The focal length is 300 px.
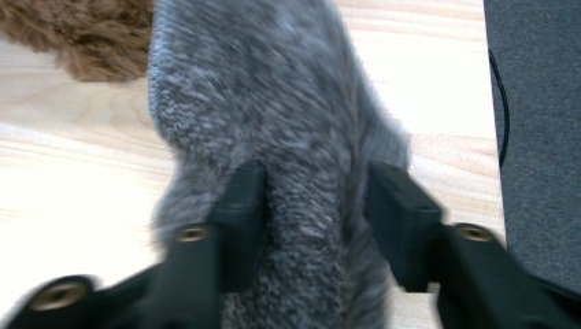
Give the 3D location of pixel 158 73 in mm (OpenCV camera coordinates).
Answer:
(-43, -30, 97)

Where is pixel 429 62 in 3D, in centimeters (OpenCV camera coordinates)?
(8.8, -6.4, 18.7)

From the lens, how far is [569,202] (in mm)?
770

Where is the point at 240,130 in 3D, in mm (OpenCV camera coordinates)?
(-18, -12, 108)

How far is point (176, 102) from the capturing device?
0.100 meters

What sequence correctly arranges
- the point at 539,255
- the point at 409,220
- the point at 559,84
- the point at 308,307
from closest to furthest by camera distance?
the point at 409,220 < the point at 308,307 < the point at 539,255 < the point at 559,84

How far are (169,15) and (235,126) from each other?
4.2 cm

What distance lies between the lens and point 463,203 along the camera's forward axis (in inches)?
6.30

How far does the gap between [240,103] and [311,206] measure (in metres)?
0.044

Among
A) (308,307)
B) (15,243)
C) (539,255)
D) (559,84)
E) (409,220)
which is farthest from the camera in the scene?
(559,84)

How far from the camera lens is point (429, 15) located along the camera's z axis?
198mm

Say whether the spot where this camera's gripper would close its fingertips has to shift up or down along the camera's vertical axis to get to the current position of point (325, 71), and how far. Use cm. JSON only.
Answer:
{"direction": "up", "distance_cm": 3.8}

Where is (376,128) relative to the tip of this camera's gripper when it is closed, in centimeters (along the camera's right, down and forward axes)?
(3.4, -2.5, 3.6)

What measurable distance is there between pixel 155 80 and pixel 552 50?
1.200 meters

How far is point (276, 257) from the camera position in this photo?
0.096 metres

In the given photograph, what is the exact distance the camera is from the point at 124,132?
173 mm

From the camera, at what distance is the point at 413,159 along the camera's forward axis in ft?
0.549

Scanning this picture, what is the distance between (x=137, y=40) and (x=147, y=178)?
0.074 meters

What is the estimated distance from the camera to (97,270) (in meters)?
0.151

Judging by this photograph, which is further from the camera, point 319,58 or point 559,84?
point 559,84

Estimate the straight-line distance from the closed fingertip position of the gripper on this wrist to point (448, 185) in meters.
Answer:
0.093

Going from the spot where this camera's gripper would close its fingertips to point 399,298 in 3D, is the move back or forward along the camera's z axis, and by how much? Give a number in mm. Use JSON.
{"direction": "forward", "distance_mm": 33}

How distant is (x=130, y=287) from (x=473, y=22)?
237mm

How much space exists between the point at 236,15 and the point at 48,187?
0.146 m

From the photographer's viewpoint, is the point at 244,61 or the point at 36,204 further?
the point at 36,204

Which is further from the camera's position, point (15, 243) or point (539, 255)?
point (539, 255)

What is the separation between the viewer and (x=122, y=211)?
0.525 ft
